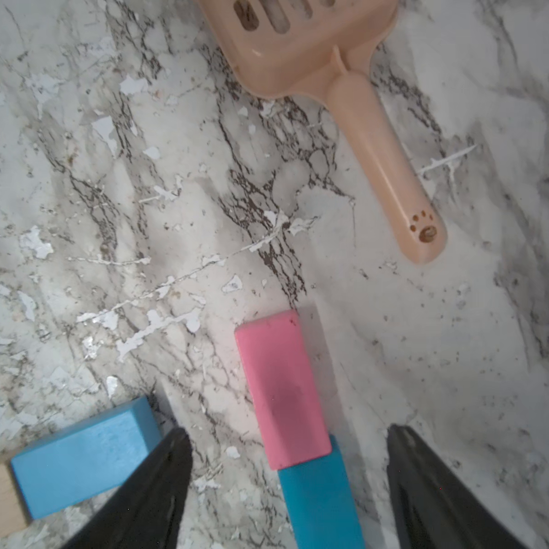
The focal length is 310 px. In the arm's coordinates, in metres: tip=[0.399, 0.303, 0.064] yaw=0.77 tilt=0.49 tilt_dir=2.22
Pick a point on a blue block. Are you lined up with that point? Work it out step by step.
Blue block: pixel (80, 462)
Spot straight below the gripper: (277, 398)
Gap right in the picture: about -0.087 m
Gap up in the picture: about -0.027 m
Picture right, in the arm's axes = (cos(yaw), sin(yaw)) = (cos(0.77), sin(0.77)) = (0.718, 0.696)
Picture up, in the arm's axes = (-sin(yaw), cos(yaw)) = (-0.696, 0.718)
Move = gap right * picture right + gap up * picture up = -0.087 * (0.718, 0.696) + (-0.027) * (-0.696, 0.718) = (-0.044, -0.080) m
Target = tip + move = (0.399, 0.303) + (-0.044, -0.080) = (0.355, 0.223) m
Length of the move = sqrt((-0.044)^2 + (-0.080)^2) = 0.091 m
Lined up (within 0.02 m)? 0.091 >= 0.02, so no
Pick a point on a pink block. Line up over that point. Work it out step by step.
Pink block: pixel (278, 372)
Spot straight below the gripper: (277, 398)
Gap right in the picture: about -0.001 m
Gap up in the picture: about 0.011 m
Picture right, in the arm's axes = (cos(yaw), sin(yaw)) = (cos(0.77), sin(0.77)) = (0.718, 0.696)
Picture up, in the arm's axes = (-sin(yaw), cos(yaw)) = (-0.696, 0.718)
Move = gap right * picture right + gap up * picture up = -0.001 * (0.718, 0.696) + 0.011 * (-0.696, 0.718) = (-0.008, 0.007) m
Target = tip + move = (0.399, 0.303) + (-0.008, 0.007) = (0.391, 0.310) m
Length of the move = sqrt((-0.008)^2 + 0.007^2) = 0.011 m
Lined up to begin with (within 0.02 m)? 0.011 < 0.02, so yes
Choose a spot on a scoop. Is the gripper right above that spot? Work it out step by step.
Scoop: pixel (296, 46)
Spot straight below the gripper: (277, 398)
Gap right in the picture: about 0.005 m
Gap up in the picture: about 0.136 m
Picture right, in the arm's axes = (cos(yaw), sin(yaw)) = (cos(0.77), sin(0.77)) = (0.718, 0.696)
Picture up, in the arm's axes = (-sin(yaw), cos(yaw)) = (-0.696, 0.718)
Move = gap right * picture right + gap up * picture up = 0.005 * (0.718, 0.696) + 0.136 * (-0.696, 0.718) = (-0.091, 0.101) m
Target = tip + move = (0.399, 0.303) + (-0.091, 0.101) = (0.308, 0.404) m
Length of the move = sqrt((-0.091)^2 + 0.101^2) = 0.136 m
Lined up (within 0.02 m)? 0.136 >= 0.02, so no
